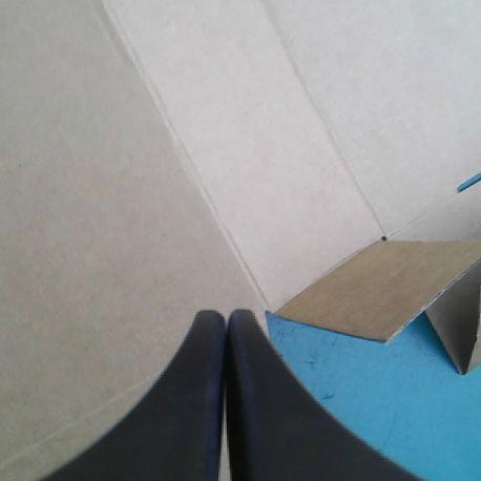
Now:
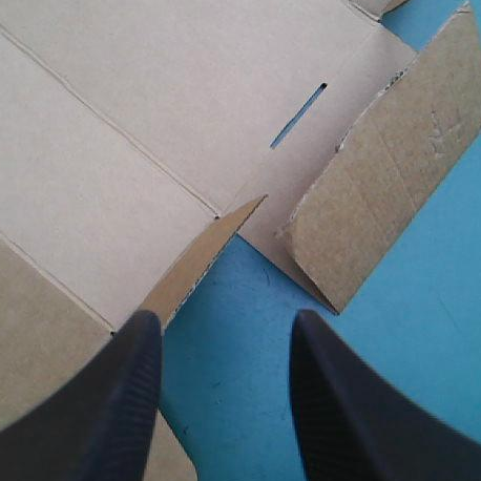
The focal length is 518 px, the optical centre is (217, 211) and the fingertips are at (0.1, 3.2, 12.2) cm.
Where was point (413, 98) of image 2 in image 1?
out of view
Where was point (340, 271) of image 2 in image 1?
out of view
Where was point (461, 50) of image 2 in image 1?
out of view
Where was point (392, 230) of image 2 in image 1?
out of view
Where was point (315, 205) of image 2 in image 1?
out of view
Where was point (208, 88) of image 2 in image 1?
[419, 108]
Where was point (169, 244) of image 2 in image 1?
[336, 245]
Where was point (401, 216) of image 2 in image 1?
out of view
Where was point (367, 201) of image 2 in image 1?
out of view
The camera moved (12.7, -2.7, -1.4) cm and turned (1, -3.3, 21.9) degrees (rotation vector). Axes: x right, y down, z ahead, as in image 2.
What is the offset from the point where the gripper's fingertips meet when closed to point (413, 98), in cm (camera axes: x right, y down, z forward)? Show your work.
Same point in image 1: out of view, so can't triangulate
Estimated depth ≈ 29.4 cm
Right of the camera = (x − centre x) × depth ÷ focal length = (413 − 217) × 29.4 ÷ 518 = 11.1 cm
Down from the camera = (y − centre y) × depth ÷ focal length = (98 − 211) × 29.4 ÷ 518 = -6.4 cm
From the fingertips = (right, down, depth) − fingertips = (11.1, -6.4, 29.4) − (0.1, 3.2, 12.2) = (11.0, -9.6, 17.2) cm
Is that point where the fingertips would close? no
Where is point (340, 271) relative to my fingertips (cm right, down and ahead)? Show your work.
Same point in image 1: out of view, so can't triangulate
Estimated depth ≈ 31.8 cm
Right of the camera = (x − centre x) × depth ÷ focal length = (340 − 217) × 31.8 ÷ 518 = 7.6 cm
Down from the camera = (y − centre y) × depth ÷ focal length = (271 − 211) × 31.8 ÷ 518 = 3.7 cm
From the fingertips = (right, down, depth) − fingertips = (7.6, 3.7, 31.8) − (0.1, 3.2, 12.2) = (7.5, 0.5, 19.6) cm
Is that point where the fingertips would close? no
